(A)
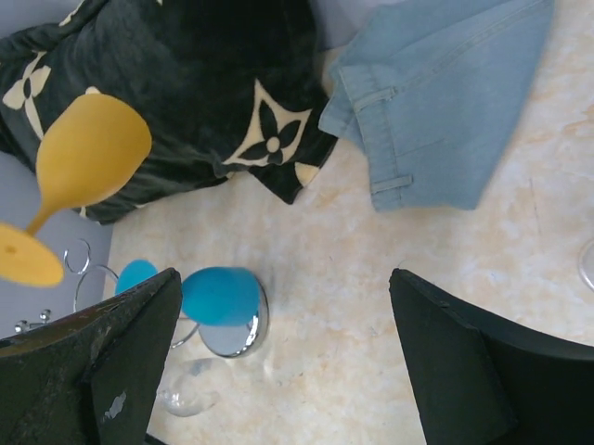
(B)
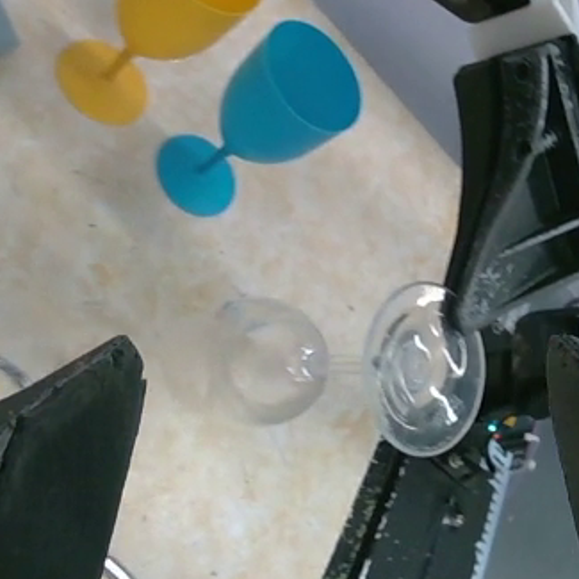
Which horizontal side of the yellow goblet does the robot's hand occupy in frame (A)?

Right

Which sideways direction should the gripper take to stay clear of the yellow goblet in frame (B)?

Right

